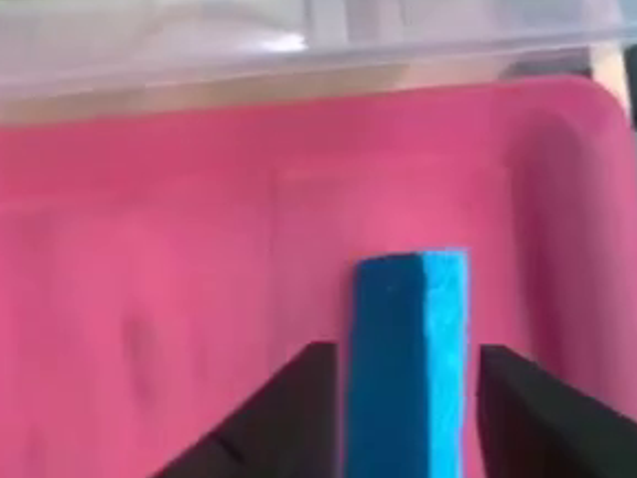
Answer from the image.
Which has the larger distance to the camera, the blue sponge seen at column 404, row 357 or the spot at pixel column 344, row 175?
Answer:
The spot at pixel column 344, row 175, I'd say.
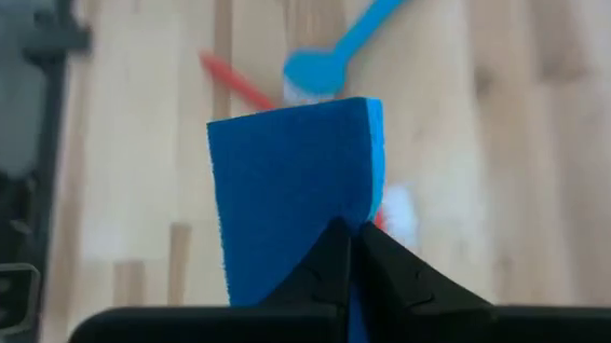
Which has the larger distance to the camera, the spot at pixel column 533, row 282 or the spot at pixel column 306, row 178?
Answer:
The spot at pixel column 533, row 282, I'd say.
